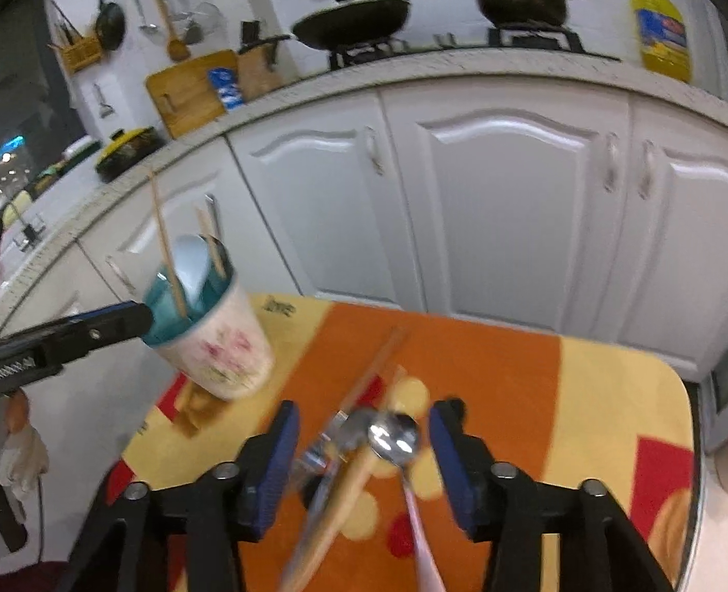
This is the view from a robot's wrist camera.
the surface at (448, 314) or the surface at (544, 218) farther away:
The surface at (448, 314).
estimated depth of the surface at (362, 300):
0.98 m.
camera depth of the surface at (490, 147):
0.49 m.
